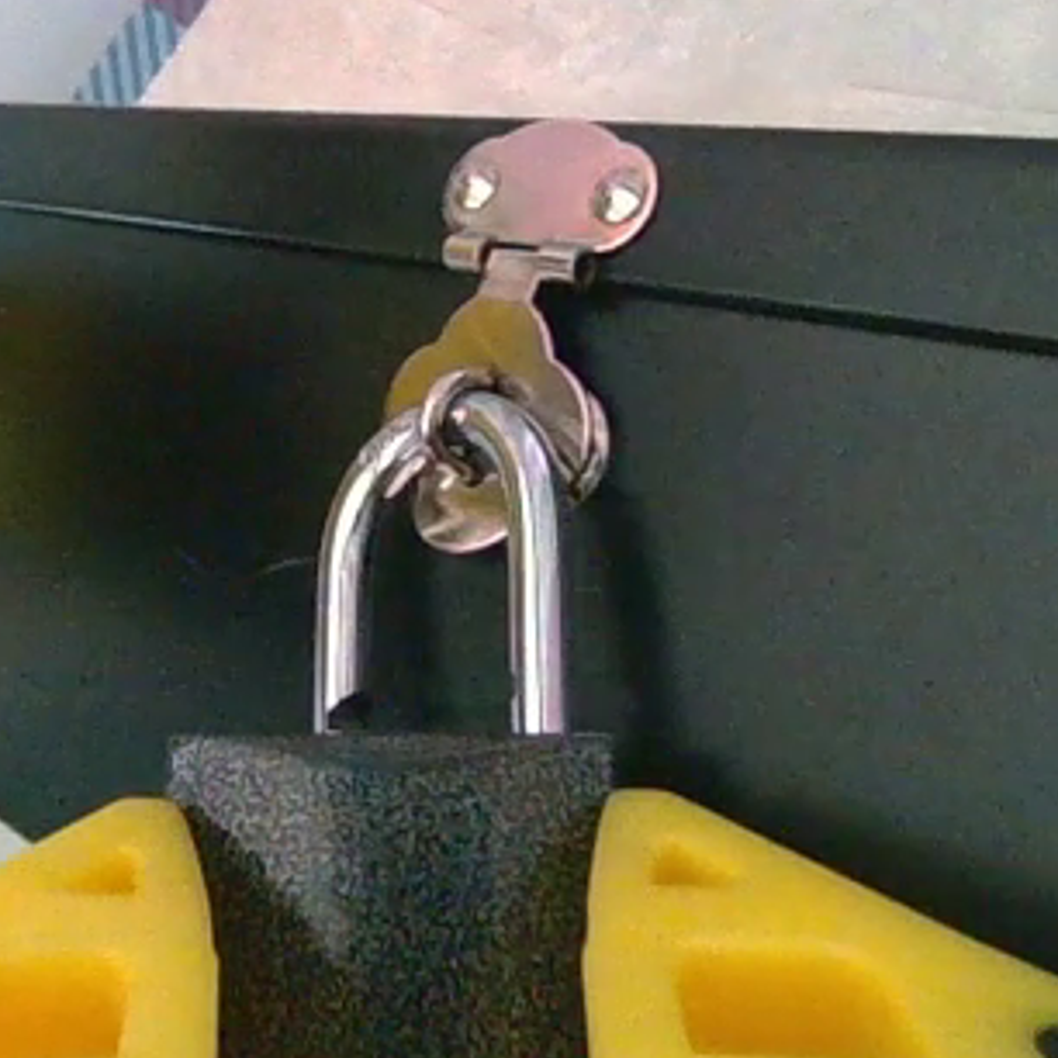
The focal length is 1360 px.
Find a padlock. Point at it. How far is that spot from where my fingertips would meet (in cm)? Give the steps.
Where the fingertips would meet: pixel (399, 880), depth ≈ 9.3 cm
Padlock: pixel (399, 873), depth ≈ 7.7 cm
Forward = object depth - fingertip depth = 7.7 - 9.3 = -1.6 cm
Right of the fingertips ≈ 0.0 cm
Down from the fingertips ≈ -0.6 cm
Distance = √(forward² + right² + down²) = √((-1.6)² + 0.0² + (-0.6)²) = 1.7 cm
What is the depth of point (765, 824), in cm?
9.3
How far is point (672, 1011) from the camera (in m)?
0.064
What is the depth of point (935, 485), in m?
0.090
